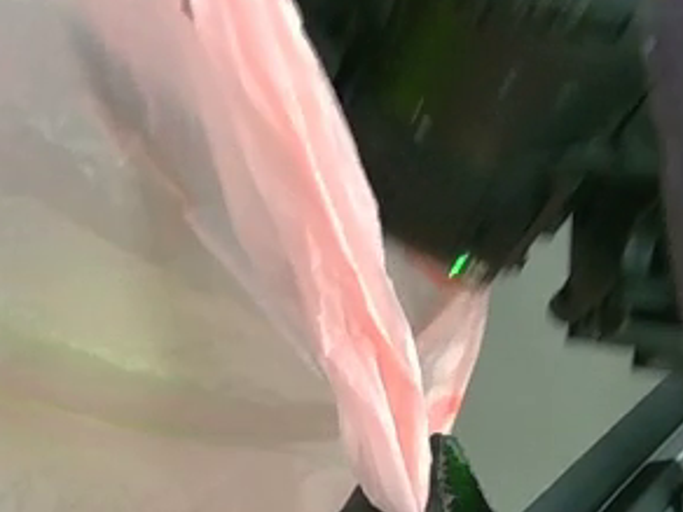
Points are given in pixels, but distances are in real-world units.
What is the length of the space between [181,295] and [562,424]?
0.851 ft

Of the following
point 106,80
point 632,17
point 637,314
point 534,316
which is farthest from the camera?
point 534,316

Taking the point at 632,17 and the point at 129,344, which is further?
the point at 129,344

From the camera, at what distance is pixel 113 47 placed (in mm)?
229

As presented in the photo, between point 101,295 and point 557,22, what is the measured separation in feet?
0.478

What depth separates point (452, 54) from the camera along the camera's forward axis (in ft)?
0.494

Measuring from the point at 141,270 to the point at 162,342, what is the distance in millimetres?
19

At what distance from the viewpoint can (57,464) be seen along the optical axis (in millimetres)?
238

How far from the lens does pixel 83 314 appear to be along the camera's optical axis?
23.7 cm

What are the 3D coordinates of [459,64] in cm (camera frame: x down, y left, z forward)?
(-3.1, -2.0, 15.2)

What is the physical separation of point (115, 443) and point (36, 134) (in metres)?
0.081

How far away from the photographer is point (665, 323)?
0.669 ft

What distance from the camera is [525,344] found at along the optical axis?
0.429 meters

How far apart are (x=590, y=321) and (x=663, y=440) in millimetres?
306

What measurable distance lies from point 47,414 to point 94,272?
3.9cm

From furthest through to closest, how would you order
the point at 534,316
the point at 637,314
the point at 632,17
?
the point at 534,316, the point at 637,314, the point at 632,17

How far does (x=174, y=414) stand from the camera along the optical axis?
23.6cm

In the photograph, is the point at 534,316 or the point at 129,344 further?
the point at 534,316

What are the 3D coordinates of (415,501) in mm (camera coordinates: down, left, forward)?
(31, -9, 112)

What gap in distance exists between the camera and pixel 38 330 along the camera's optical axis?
237 mm

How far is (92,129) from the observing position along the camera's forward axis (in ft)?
0.781

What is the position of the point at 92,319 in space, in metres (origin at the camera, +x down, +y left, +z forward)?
(0.016, 0.063, 0.237)
